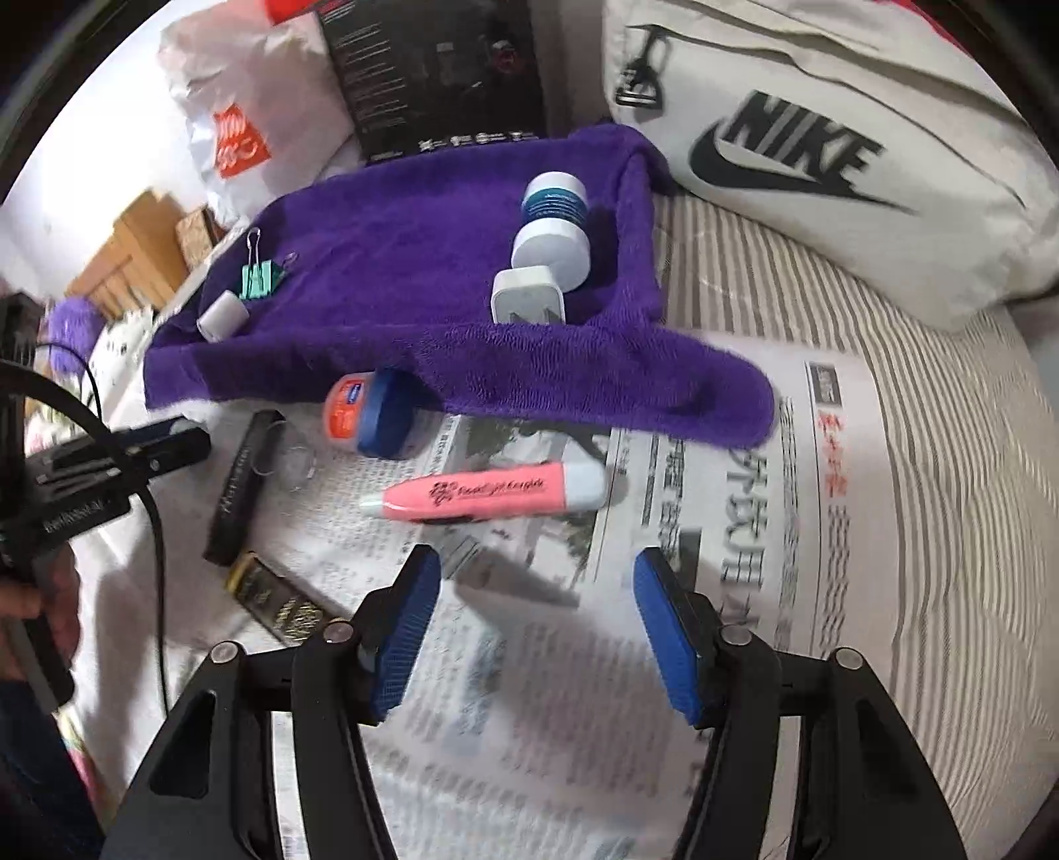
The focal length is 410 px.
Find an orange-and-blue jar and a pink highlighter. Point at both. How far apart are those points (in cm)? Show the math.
Orange-and-blue jar: pixel (371, 413), depth ≈ 14.5 cm
Pink highlighter: pixel (490, 493), depth ≈ 13.2 cm
Difference in the image plane ≈ 5.5 cm
Depth difference = 14.5 - 13.2 = 1.3 cm
Total distance = √(difference in the image plane² + depth difference²) = √(5.5² + 1.3²) = 5.7 cm
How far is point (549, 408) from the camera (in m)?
0.149
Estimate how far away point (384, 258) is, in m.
0.228
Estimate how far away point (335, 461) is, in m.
0.162
